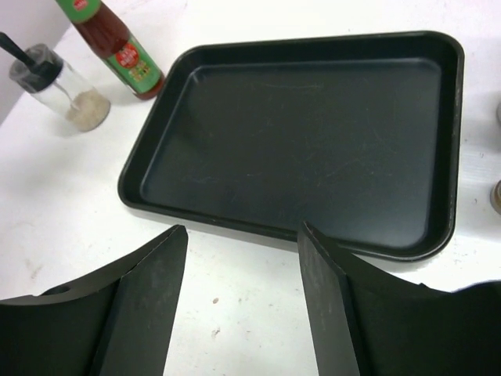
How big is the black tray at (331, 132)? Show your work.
Actual span: about 33.8 cm
Edge pixels: (142, 129), (458, 148)
Span in the image = sqrt((458 - 142)^2 + (148 - 129)^2) = 317 px
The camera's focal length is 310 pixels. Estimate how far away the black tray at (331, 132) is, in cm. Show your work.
Depth = focal length * actual span / span in the image = 310 * 33.8 / 317 = 33.1 cm
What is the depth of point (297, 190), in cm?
30.8
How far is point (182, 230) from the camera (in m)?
0.143
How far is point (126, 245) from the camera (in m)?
0.349
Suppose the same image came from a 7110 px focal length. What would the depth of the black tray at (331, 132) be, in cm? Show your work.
Depth = focal length * actual span / span in the image = 7110 * 33.8 / 317 = 758.1 cm
